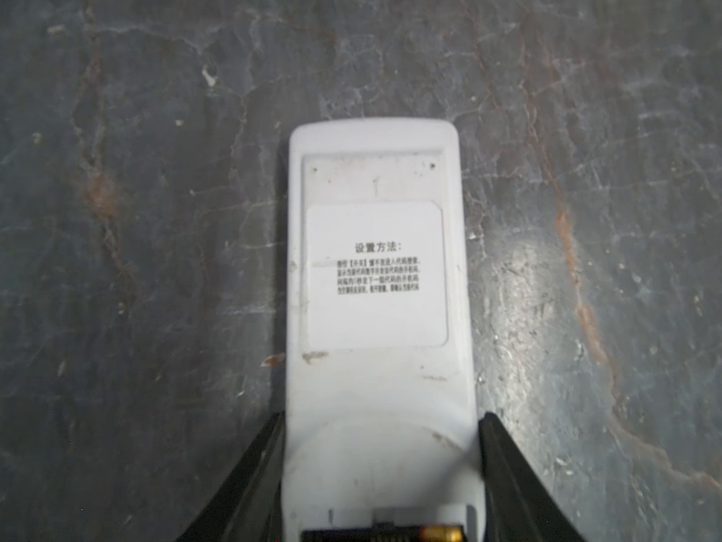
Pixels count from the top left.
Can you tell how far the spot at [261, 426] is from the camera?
0.103 m.
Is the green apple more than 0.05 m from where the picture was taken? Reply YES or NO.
Green apple not visible.
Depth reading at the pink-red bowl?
Not in frame.
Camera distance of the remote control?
0.089 m.
